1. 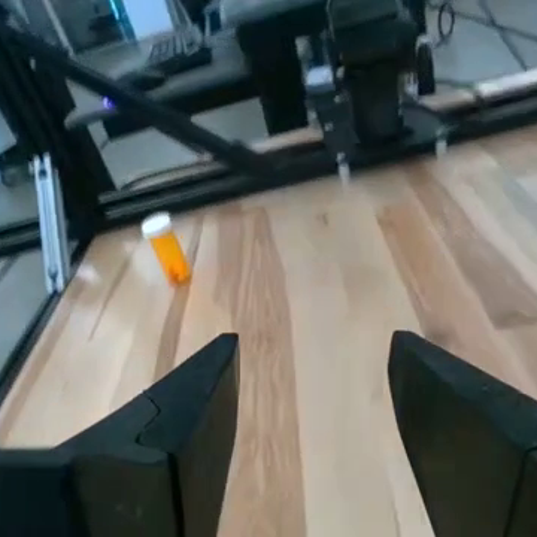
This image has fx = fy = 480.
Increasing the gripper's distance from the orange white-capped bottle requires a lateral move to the right.
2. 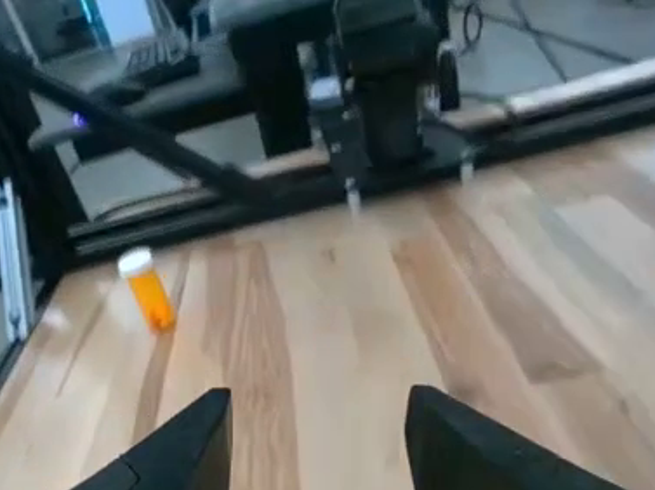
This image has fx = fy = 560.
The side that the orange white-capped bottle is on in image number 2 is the left.
